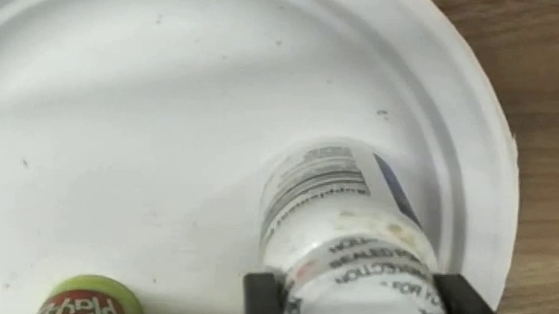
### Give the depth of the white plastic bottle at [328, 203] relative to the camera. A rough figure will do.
7 inches

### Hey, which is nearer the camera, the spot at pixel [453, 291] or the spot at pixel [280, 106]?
The spot at pixel [453, 291]

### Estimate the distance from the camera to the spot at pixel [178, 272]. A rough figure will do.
9 inches

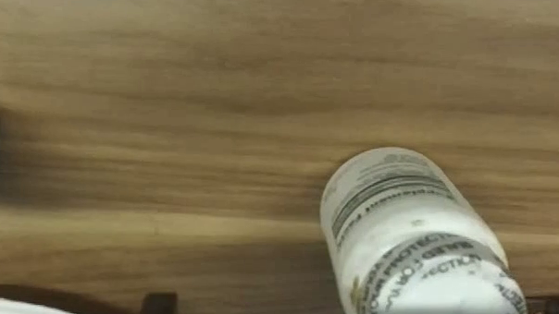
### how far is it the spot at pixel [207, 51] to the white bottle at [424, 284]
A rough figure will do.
4 inches

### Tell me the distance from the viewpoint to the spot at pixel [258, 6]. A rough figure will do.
9 inches

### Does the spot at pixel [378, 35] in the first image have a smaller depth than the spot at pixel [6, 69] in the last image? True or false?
True

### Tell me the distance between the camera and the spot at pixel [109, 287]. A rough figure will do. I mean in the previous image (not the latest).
9 inches

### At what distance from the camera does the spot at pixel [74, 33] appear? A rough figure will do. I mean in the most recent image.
9 inches

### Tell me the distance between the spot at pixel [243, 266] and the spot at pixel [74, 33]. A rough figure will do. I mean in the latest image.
4 inches

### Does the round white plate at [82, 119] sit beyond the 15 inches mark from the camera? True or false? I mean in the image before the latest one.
False

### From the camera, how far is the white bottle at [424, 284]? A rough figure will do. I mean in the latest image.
6 inches

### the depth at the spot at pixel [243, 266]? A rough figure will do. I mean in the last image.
10 inches

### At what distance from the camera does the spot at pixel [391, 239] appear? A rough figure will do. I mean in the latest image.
7 inches

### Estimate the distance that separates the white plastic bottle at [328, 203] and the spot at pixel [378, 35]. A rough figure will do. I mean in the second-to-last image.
2 inches

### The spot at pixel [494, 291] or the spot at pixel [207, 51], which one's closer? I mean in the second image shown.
The spot at pixel [494, 291]

